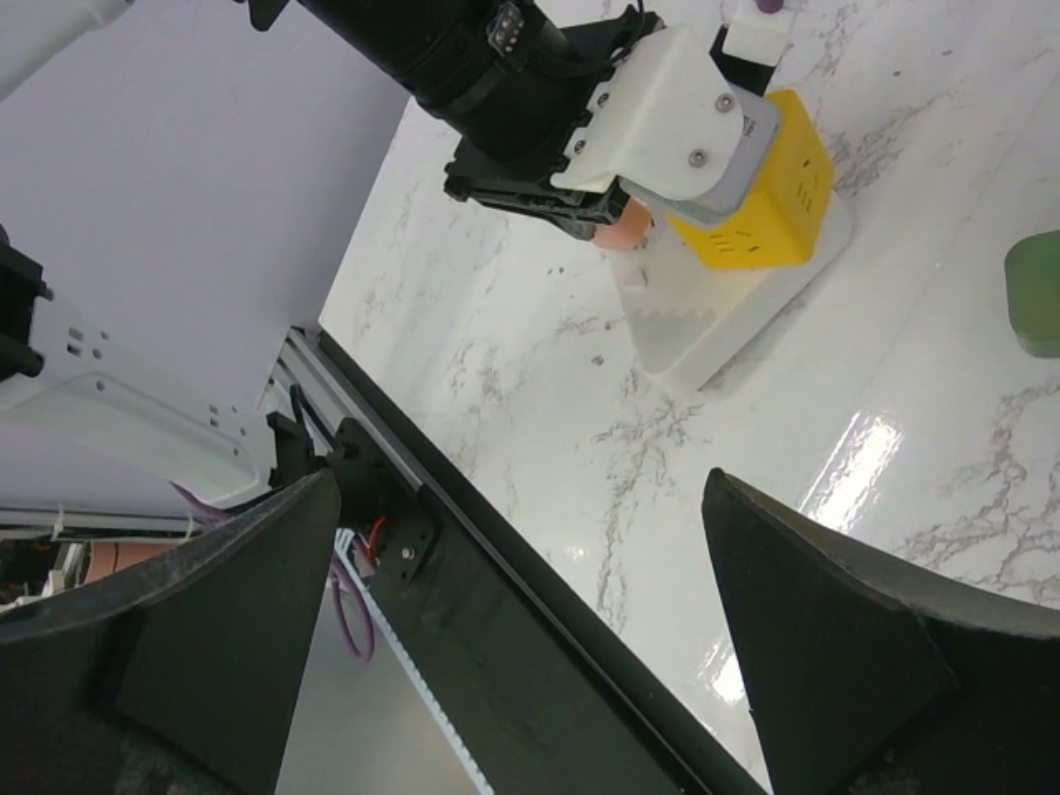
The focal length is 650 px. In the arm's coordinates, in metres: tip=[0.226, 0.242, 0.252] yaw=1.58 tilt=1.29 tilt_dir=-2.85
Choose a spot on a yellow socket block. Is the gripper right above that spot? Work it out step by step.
Yellow socket block: pixel (770, 232)
Spot straight below the gripper: (860, 547)
Gap right in the image ≈ 0.005 m, after correcting for the viewing angle (in raw pixels, the point is left of the landing spot)
Gap up in the image ≈ 0.140 m
Image right, in the arm's axes = (cos(yaw), sin(yaw)) = (cos(1.58), sin(1.58)) = (-0.009, 1.000)
Image up, in the arm's axes = (-sin(yaw), cos(yaw)) = (-1.000, -0.009)
Move = gap right × image right + gap up × image up = 0.005 × (-0.009, 1.000) + 0.140 × (-1.000, -0.009) = (-0.140, 0.004) m
New position = tip + move = (0.226, 0.242) + (-0.140, 0.004) = (0.086, 0.246) m
Length of the move = √((-0.140)² + 0.004²) = 0.140 m
Lined up (within 0.02 m)? 0.140 ≥ 0.02, so no
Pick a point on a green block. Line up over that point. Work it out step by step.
Green block: pixel (1032, 264)
Spot straight below the gripper: (860, 547)
Gap right in the image ≈ 0.094 m
Gap up in the image ≈ 0.105 m
Image right, in the arm's axes = (cos(yaw), sin(yaw)) = (cos(1.58), sin(1.58)) = (-0.009, 1.000)
Image up, in the arm's axes = (-sin(yaw), cos(yaw)) = (-1.000, -0.009)
Move = gap right × image right + gap up × image up = 0.094 × (-0.009, 1.000) + 0.105 × (-1.000, -0.009) = (-0.106, 0.093) m
New position = tip + move = (0.226, 0.242) + (-0.106, 0.093) = (0.120, 0.335) m
Length of the move = √((-0.106)² + 0.093²) = 0.141 m
Already lined up (within 0.02 m)? 0.141 ≥ 0.02, so no
